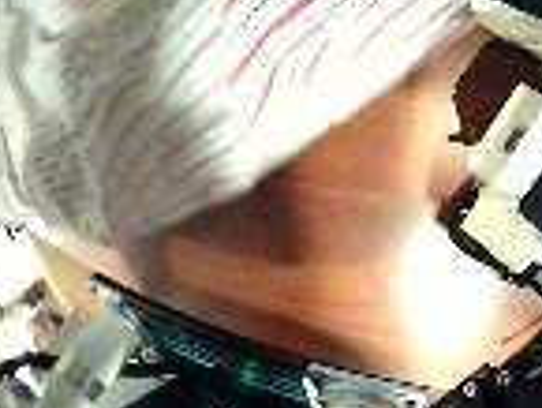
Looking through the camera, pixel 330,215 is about 10 cm away.
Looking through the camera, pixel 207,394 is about 43 cm away.
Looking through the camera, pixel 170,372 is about 53 cm away.
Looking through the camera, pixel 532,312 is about 7 cm away.
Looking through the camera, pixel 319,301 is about 13 cm away.
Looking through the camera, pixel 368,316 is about 12 cm away.
